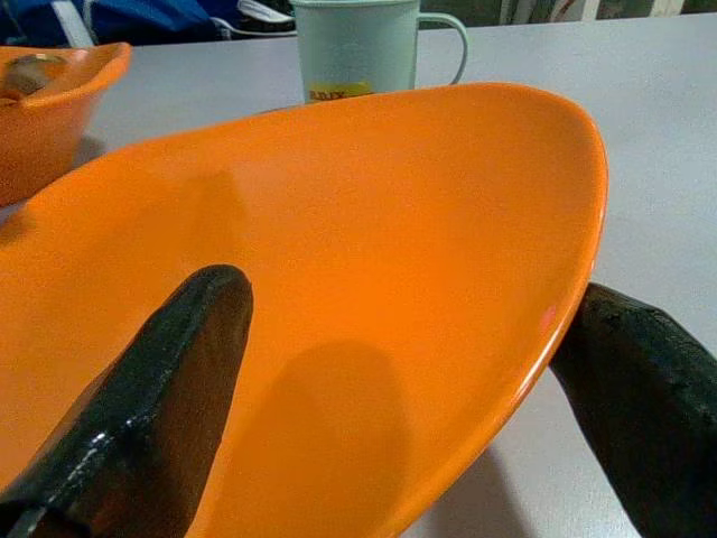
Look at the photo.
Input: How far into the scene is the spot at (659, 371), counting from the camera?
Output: Estimated at 0.065 metres.
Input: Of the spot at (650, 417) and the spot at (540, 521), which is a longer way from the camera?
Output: The spot at (540, 521) is deeper.
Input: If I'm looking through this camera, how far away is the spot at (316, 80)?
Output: Somewhere near 0.289 metres.
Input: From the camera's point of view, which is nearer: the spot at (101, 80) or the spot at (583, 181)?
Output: The spot at (583, 181), it seems.
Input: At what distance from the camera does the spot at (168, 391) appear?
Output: It's roughly 0.061 metres from the lens.
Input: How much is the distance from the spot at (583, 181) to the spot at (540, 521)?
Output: Roughly 0.076 metres.
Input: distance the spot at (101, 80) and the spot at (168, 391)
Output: Around 0.235 metres.
